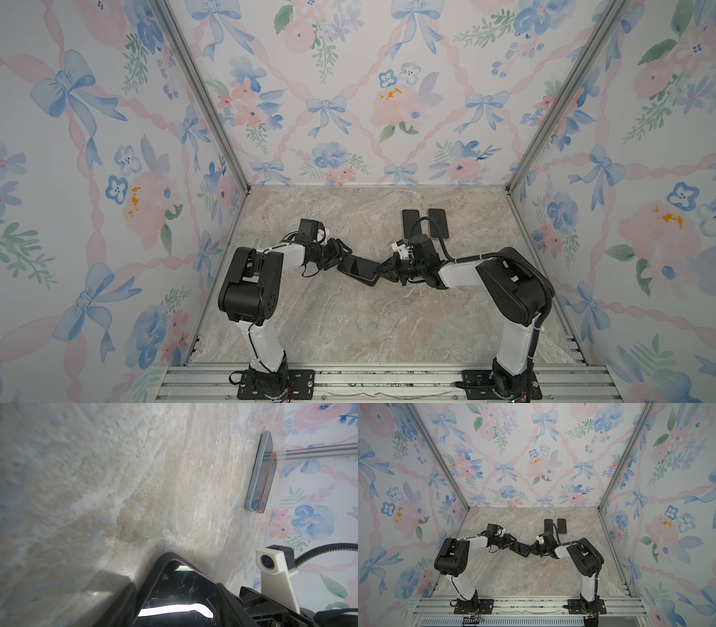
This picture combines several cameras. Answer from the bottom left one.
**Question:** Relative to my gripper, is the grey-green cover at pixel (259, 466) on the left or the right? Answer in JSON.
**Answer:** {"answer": "right"}

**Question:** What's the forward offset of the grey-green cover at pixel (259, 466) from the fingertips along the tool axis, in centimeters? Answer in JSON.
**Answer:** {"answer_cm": 20.2}

